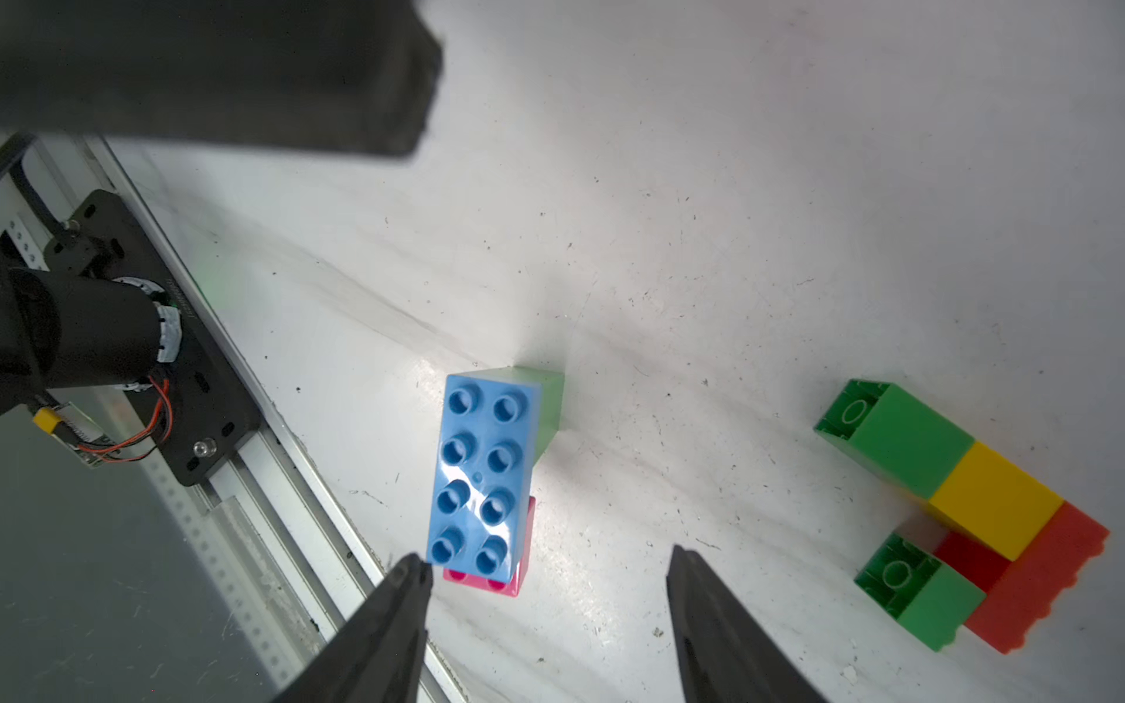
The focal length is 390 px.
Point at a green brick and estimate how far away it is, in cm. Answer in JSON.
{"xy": [880, 426], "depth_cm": 17.3}
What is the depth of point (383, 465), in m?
0.245
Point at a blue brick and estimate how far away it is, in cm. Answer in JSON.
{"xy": [501, 408], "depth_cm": 13.5}
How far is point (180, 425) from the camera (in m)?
0.257
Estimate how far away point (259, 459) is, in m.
0.260
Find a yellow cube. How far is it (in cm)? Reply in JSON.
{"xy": [990, 501], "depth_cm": 16.6}
